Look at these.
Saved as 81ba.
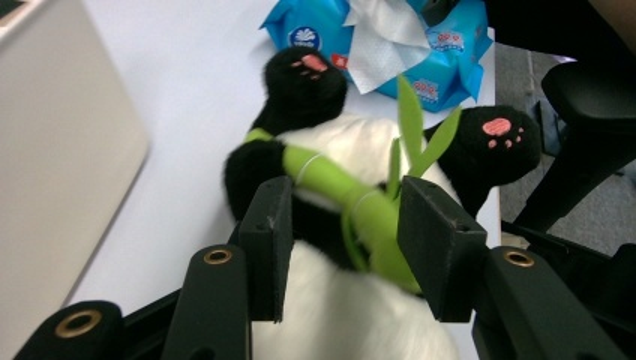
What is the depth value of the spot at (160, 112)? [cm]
30.8 cm
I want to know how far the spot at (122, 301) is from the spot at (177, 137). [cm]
14.2 cm
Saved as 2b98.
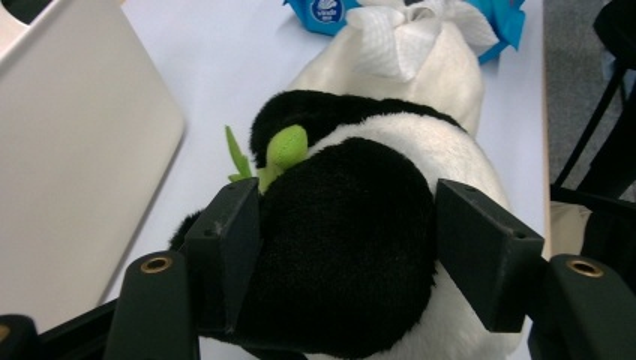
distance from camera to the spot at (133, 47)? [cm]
22.1 cm
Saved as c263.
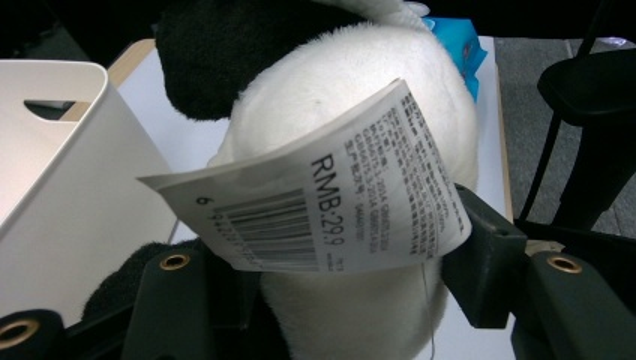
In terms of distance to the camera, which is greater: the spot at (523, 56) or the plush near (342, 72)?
The spot at (523, 56)
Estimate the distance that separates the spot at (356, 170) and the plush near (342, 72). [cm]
4.2 cm
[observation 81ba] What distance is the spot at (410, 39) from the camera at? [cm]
28.6 cm
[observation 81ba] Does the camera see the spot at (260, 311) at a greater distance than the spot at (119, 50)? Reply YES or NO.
NO
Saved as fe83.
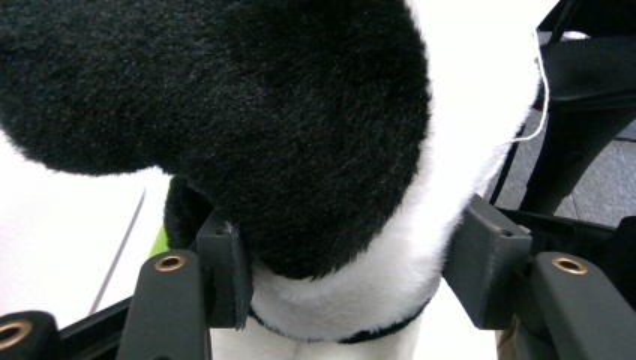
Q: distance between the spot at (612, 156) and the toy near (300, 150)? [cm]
150.4 cm
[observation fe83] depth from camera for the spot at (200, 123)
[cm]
7.0 cm
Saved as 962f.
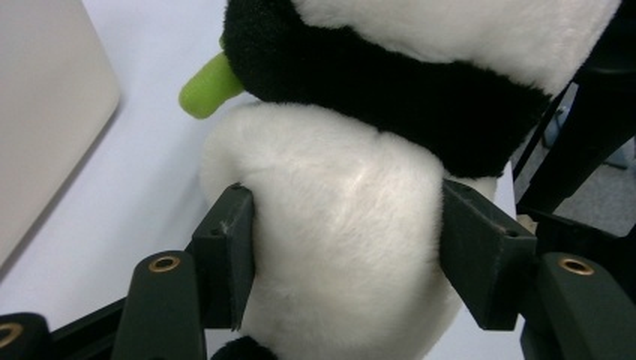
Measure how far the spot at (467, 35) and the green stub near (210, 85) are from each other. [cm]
9.0 cm
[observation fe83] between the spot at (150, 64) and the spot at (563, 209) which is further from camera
The spot at (563, 209)
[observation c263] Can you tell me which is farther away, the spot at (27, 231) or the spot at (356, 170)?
The spot at (27, 231)
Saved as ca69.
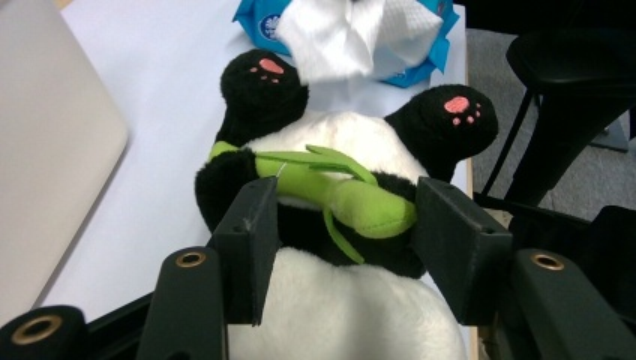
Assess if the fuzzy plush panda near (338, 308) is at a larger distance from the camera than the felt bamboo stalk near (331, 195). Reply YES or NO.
NO
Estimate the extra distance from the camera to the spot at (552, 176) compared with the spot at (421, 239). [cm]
39.8 cm
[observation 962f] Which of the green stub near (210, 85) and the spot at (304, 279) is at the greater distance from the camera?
The green stub near (210, 85)
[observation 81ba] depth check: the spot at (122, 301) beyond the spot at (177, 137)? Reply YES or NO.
NO
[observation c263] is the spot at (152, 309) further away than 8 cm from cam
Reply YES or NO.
NO
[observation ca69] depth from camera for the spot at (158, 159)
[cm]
29.2 cm
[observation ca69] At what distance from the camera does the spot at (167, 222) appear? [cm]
25.9 cm
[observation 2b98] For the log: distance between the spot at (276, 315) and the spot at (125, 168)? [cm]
19.1 cm
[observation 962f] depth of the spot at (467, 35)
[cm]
9.6 cm
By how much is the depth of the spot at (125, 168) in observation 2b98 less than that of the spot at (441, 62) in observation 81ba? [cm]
6.3 cm
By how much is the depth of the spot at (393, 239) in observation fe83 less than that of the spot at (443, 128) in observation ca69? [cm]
9.1 cm
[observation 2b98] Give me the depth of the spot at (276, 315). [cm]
9.1 cm
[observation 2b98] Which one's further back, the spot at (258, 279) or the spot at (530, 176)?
The spot at (530, 176)
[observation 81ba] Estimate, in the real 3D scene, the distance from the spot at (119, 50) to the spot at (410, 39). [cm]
30.2 cm
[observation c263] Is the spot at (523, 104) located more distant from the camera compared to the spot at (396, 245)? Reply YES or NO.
YES
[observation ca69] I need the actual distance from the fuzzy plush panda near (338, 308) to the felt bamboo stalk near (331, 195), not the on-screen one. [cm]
3.9 cm
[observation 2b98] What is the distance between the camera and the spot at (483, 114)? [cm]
28.7 cm
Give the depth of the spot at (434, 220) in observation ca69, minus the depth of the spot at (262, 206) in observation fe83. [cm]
2.1 cm
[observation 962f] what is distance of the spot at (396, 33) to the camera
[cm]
10.1 cm
